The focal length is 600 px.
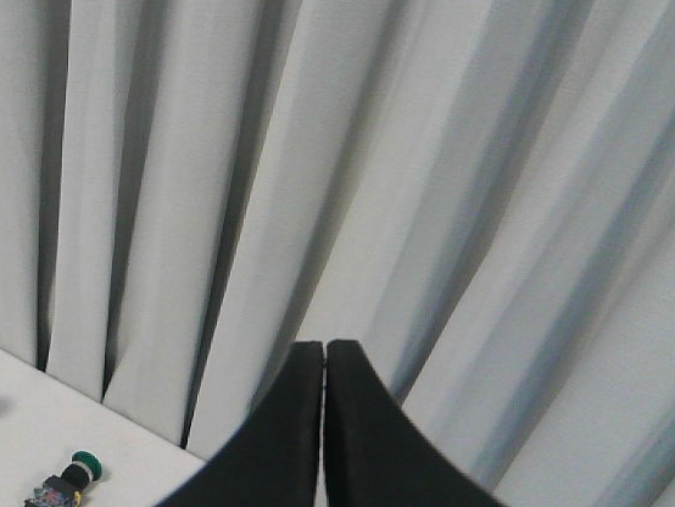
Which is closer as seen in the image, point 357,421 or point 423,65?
point 357,421

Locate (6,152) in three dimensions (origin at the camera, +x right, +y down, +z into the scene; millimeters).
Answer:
(-358, -109, 643)

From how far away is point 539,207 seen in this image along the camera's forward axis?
0.475 metres

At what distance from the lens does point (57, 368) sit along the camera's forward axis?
0.766m

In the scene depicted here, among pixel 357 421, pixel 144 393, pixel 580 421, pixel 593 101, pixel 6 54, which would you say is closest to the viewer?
pixel 357 421

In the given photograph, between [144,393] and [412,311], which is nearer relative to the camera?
[412,311]

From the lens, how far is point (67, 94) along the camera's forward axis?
22.52 inches

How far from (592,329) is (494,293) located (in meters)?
0.097

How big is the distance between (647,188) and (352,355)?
45.4 centimetres

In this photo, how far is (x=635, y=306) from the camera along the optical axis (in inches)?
19.29

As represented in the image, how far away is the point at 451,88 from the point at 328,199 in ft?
0.530

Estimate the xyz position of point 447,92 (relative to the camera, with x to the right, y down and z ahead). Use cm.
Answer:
(8.5, -12.4, 46.3)

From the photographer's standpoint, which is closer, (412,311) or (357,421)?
(357,421)

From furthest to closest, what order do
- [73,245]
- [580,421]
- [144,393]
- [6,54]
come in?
[144,393] → [73,245] → [6,54] → [580,421]

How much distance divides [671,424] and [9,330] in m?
0.752

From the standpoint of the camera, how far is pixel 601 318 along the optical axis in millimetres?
522

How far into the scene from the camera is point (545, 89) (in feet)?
1.607

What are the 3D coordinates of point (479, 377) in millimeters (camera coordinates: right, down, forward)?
(129, 113, 556)

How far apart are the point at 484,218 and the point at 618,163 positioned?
0.385ft

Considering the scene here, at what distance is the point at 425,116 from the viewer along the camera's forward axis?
0.476 metres

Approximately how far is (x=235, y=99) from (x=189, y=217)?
127 millimetres

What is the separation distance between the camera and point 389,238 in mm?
523

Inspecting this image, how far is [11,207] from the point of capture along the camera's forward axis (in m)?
0.675
